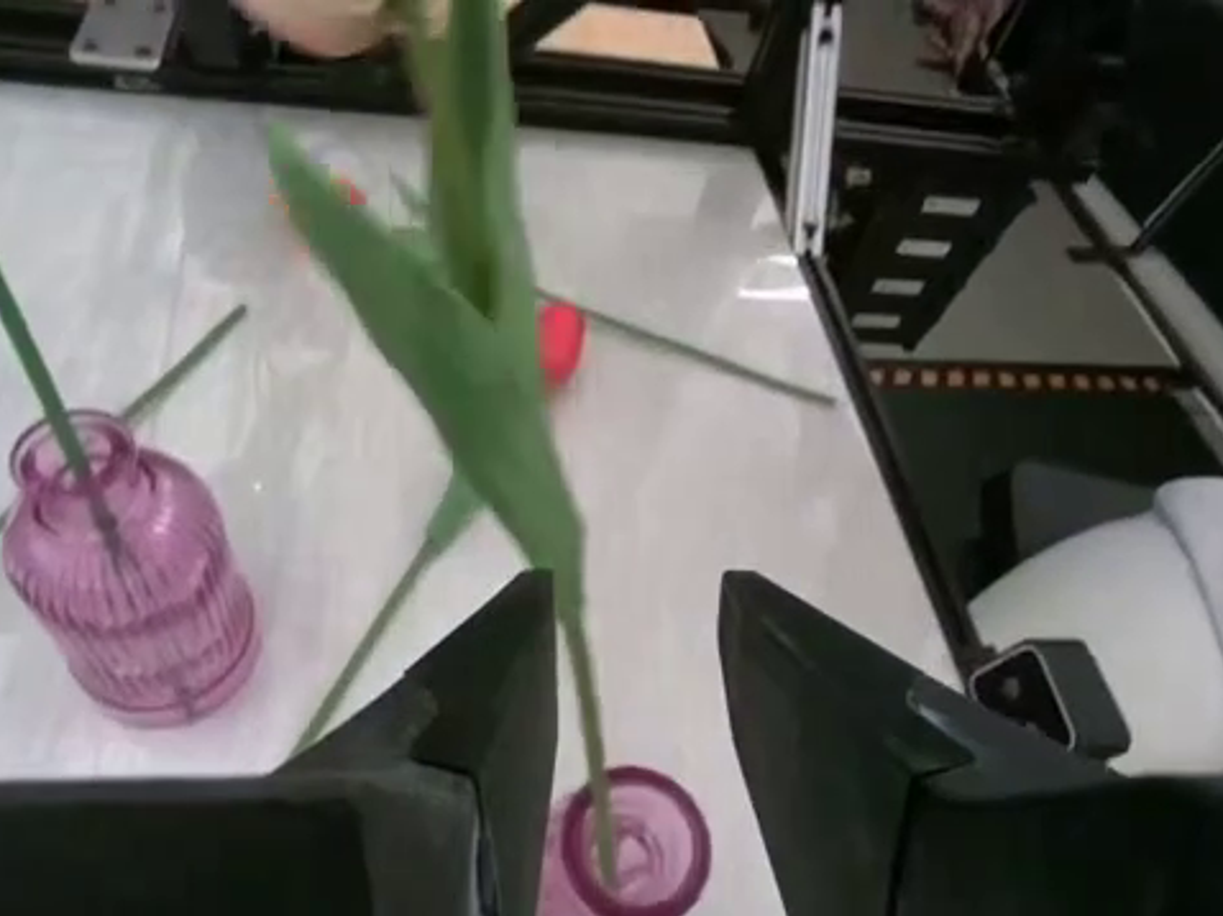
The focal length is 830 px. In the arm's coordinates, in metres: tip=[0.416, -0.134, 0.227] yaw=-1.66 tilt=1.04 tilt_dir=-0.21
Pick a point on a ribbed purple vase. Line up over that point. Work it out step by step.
Ribbed purple vase: at (134, 576)
Spot straight below the gripper: below the picture
Offset right in the picture: about -0.112 m
Offset up in the picture: about 0.072 m
Picture right, in the arm's axes = (cos(yaw), sin(yaw)) = (cos(-1.66), sin(-1.66)) = (-0.089, -0.996)
Picture up, in the arm's axes = (-sin(yaw), cos(yaw)) = (0.996, -0.089)
Move = offset right * picture right + offset up * picture up = -0.112 * (-0.089, -0.996) + 0.072 * (0.996, -0.089) = (0.082, 0.105) m
New position = tip + move = (0.416, -0.134) + (0.082, 0.105) = (0.498, -0.029) m
Length of the move = sqrt(0.082^2 + 0.105^2) = 0.133 m
Already lined up (within 0.02 m)? 0.133 >= 0.02, so no
